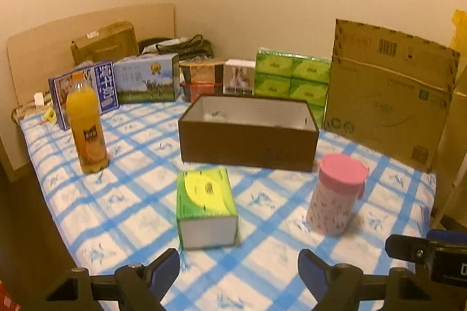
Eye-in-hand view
Would turning the camera to the right make the pink-lidded container @ (x=342, y=176) drift toward the edge of the frame? no
Would the claim that the pink-lidded container @ (x=342, y=176) is smaller than the brown box @ (x=225, y=130) be incorrect for the real objects? no
Held up at the same distance, which would hide a smaller area of the wall behind it, the brown box @ (x=225, y=130) or the pink-lidded container @ (x=342, y=176)? the pink-lidded container
